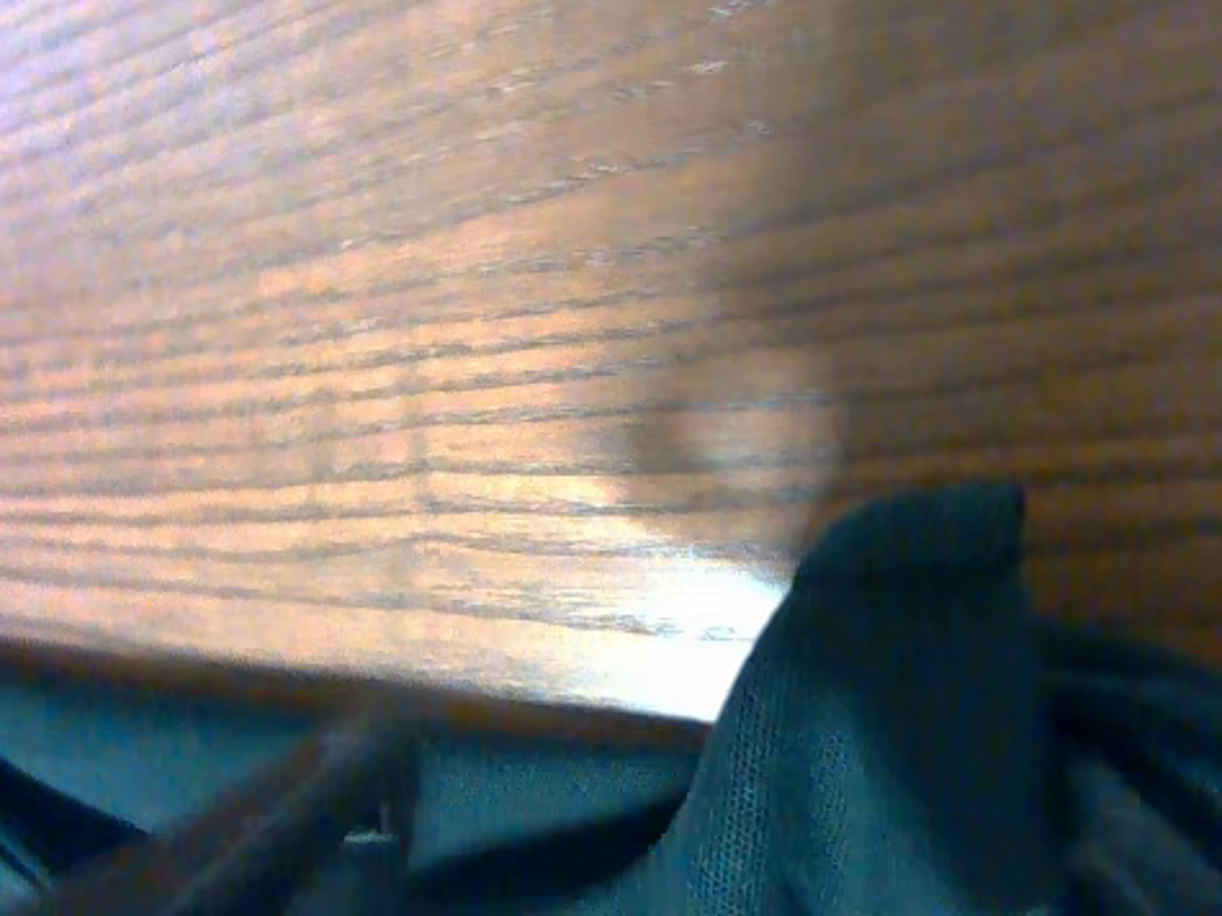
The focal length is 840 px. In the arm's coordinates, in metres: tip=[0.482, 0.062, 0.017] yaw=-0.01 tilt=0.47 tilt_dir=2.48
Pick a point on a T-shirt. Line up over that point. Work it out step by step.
T-shirt: pixel (909, 685)
Where the gripper would land: (725, 747)
Offset right in the image: about 0.021 m
Offset up in the image: about 0.010 m
Image right, in the arm's axes = (cos(yaw), sin(yaw)) = (cos(-0.01), sin(-0.01)) = (1.000, -0.010)
Image up, in the arm's axes = (-sin(yaw), cos(yaw)) = (0.010, 1.000)
Move = offset right * image right + offset up * image up = 0.021 * (1.000, -0.010) + 0.010 * (0.010, 1.000) = (0.021, 0.010) m
New position = tip + move = (0.482, 0.062) + (0.021, 0.010) = (0.503, 0.072) m
Distance to move = sqrt(0.021^2 + 0.010^2) = 0.023 m
Lined up already (within 0.02 m)? 0.023 >= 0.02, so no
